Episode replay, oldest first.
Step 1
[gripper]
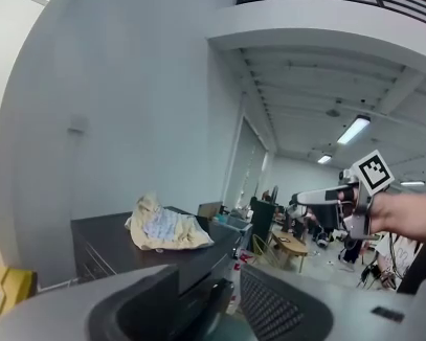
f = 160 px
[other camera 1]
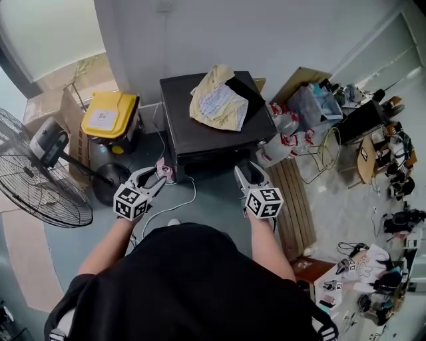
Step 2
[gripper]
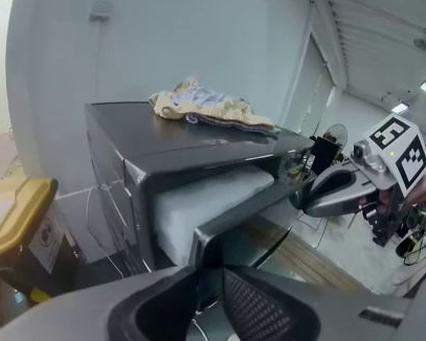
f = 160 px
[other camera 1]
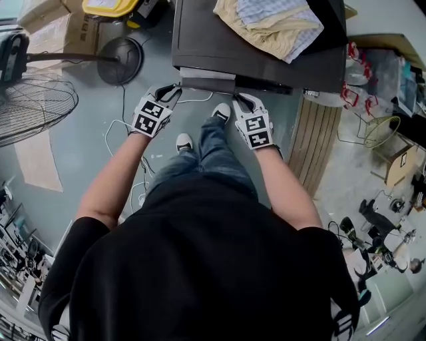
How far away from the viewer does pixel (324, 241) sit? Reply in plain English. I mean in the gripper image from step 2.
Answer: Depth: 1.69 m.
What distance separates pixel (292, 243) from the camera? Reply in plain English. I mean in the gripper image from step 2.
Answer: Roughly 1.58 m.
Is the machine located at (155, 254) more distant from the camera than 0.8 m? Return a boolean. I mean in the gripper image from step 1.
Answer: false
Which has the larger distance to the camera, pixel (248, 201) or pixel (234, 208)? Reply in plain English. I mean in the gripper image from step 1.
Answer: Pixel (248, 201), it's more distant.
